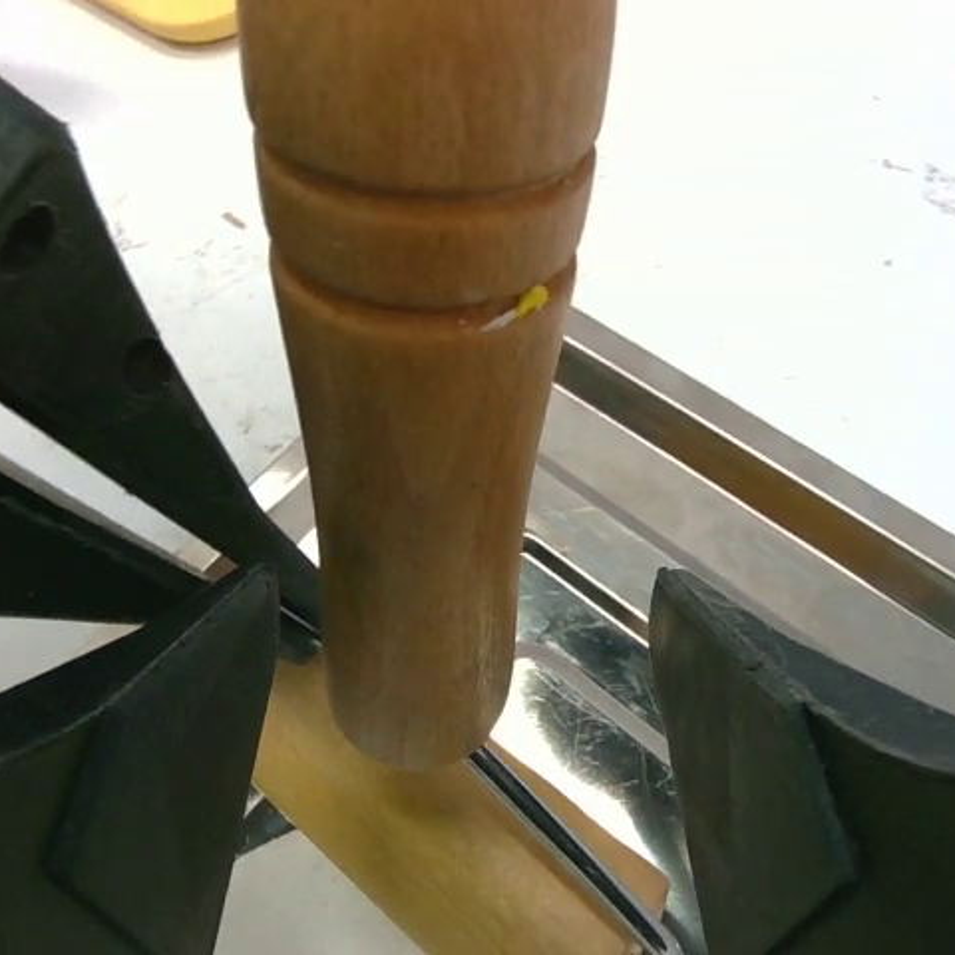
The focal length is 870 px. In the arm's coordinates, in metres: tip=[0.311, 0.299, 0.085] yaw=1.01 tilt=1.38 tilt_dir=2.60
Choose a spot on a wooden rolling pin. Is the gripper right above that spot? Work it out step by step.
Wooden rolling pin: at (426, 100)
Where the gripper would land: (463, 582)
Gap right in the image ≈ 0.010 m, after correcting for the viewing angle (in raw pixels, the point is left of the landing spot)
Gap up in the image ≈ 0.004 m
Image right, in the arm's axes = (cos(yaw), sin(yaw)) = (cos(1.01), sin(1.01)) = (0.532, 0.847)
Image up, in the arm's axes = (-sin(yaw), cos(yaw)) = (-0.847, 0.532)
Move = gap right × image right + gap up × image up = 0.010 × (0.532, 0.847) + 0.004 × (-0.847, 0.532) = (0.002, 0.011) m
Goal = tip + move = (0.311, 0.299) + (0.002, 0.011) = (0.313, 0.310) m
Distance to move = √(0.002² + 0.011²) = 0.011 m
Lined up (within 0.02 m)? 0.011 < 0.02, so yes
